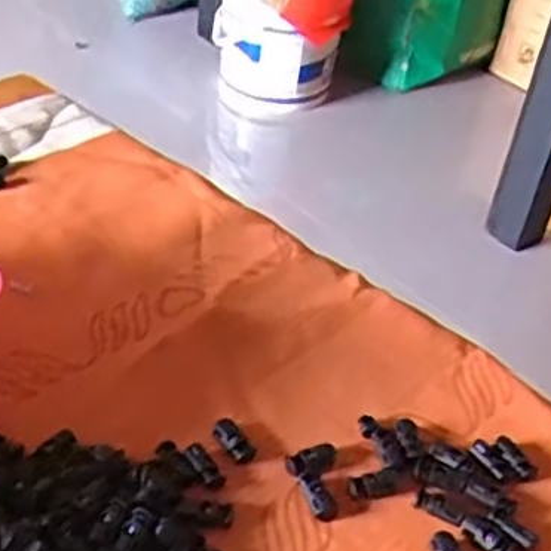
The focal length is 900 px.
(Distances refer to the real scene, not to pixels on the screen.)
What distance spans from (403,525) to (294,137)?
141.1 centimetres

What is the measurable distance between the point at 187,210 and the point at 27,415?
221 mm

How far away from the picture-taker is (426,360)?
0.57m

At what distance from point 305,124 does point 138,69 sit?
368 millimetres

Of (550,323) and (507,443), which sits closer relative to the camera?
(507,443)

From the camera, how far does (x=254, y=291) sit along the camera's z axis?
0.59 meters

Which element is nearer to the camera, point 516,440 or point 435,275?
point 516,440

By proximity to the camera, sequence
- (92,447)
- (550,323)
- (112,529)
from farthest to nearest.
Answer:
(550,323) → (92,447) → (112,529)

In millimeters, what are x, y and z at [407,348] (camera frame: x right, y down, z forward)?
(83, 46, 574)

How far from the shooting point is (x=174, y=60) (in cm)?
189.9

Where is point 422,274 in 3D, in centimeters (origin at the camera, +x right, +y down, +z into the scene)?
(29.8, -0.2, 185.8)

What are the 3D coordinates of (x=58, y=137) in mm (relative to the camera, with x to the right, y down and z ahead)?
(-175, -111, 725)

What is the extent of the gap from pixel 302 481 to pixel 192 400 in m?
0.08

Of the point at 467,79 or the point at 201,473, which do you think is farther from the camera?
the point at 467,79

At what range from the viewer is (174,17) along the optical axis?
199.2cm

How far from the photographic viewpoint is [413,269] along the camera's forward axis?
186.2 cm

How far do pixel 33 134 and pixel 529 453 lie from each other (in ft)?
1.50

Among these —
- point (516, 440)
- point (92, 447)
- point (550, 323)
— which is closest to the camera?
point (92, 447)

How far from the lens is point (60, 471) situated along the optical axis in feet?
1.50

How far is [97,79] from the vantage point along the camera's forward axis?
1.96 meters

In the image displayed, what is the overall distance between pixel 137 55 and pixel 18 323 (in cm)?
142.8

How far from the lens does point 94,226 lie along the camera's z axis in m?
0.64

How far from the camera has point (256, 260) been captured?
62.8 centimetres
